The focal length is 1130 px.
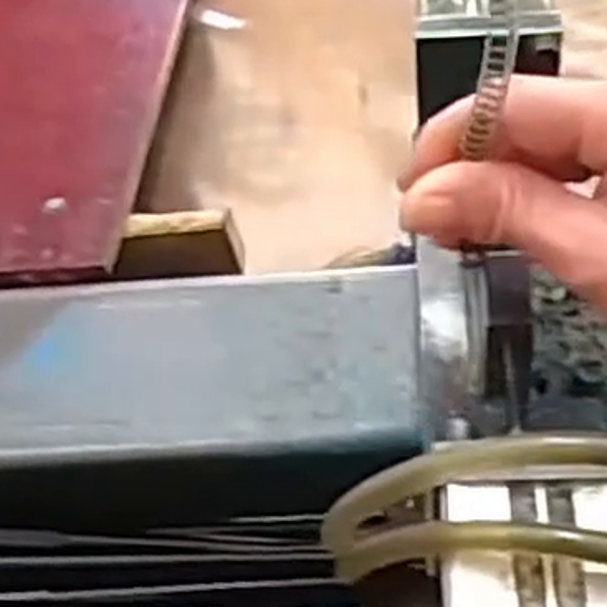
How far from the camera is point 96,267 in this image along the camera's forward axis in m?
0.466

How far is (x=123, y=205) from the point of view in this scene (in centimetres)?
49.4

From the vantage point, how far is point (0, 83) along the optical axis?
0.569 meters

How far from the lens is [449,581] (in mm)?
287

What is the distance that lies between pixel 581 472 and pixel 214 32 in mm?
427

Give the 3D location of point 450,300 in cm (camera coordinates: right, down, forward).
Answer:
(5.4, -0.1, 40.9)

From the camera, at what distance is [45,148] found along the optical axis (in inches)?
20.62

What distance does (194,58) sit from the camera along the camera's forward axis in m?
0.644

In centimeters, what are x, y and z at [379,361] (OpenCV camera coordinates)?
(2.8, 2.1, 41.4)

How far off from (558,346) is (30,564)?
0.210 meters

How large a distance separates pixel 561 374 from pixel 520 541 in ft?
0.399

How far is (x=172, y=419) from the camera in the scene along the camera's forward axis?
16.45 inches

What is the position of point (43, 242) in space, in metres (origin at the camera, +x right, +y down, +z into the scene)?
(-0.108, -0.026, 0.475)

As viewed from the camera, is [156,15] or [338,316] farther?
[156,15]

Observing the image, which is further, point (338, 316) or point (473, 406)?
point (338, 316)

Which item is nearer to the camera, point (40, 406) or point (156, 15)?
point (40, 406)

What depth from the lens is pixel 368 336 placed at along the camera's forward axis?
0.421 meters

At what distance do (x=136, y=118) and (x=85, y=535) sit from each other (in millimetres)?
201

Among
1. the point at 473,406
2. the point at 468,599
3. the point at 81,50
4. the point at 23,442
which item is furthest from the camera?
the point at 81,50

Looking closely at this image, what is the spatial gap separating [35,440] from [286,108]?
26.4 centimetres

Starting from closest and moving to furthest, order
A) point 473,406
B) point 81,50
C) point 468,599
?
point 468,599
point 473,406
point 81,50

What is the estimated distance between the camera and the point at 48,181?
0.504 metres

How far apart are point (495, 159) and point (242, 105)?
0.330m
